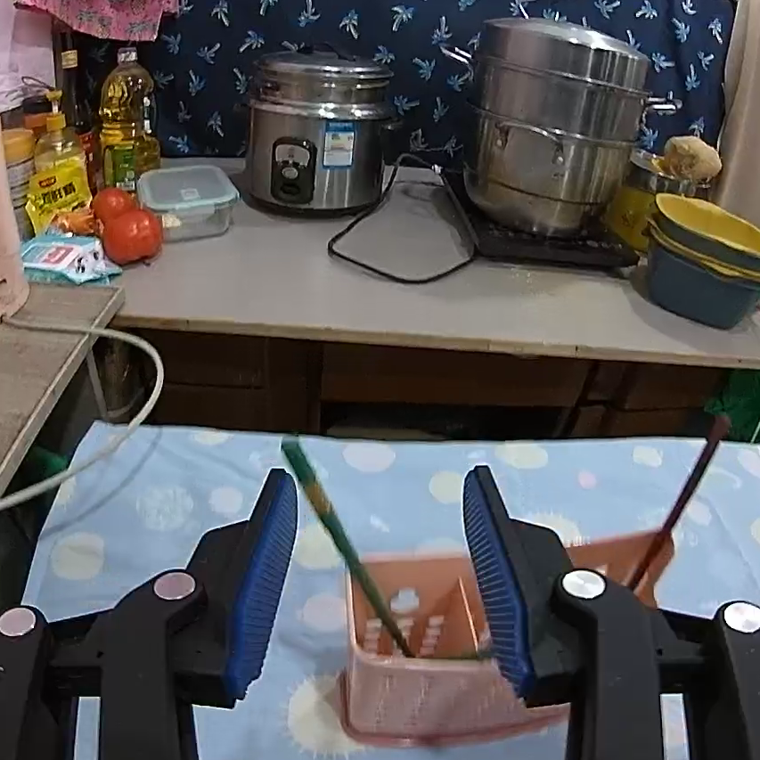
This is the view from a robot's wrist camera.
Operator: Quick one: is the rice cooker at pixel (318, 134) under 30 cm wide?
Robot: Yes
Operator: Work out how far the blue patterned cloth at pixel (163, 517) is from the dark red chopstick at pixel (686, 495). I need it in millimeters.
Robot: 399
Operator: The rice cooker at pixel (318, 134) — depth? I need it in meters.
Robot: 0.806
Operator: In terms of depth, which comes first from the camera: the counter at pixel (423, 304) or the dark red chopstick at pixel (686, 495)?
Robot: dark red chopstick
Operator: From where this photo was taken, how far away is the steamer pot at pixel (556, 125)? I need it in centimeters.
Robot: 71.9
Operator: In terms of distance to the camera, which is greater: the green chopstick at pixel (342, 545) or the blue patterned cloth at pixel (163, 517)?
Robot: blue patterned cloth
